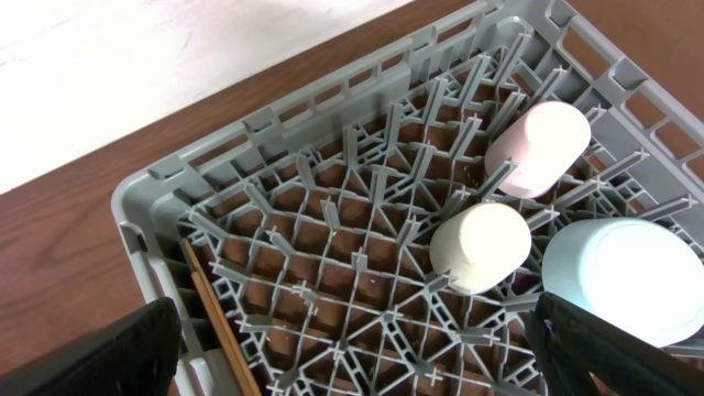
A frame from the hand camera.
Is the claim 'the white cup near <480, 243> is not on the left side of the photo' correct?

yes

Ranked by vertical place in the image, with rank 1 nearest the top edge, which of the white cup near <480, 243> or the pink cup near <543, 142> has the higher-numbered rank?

the white cup

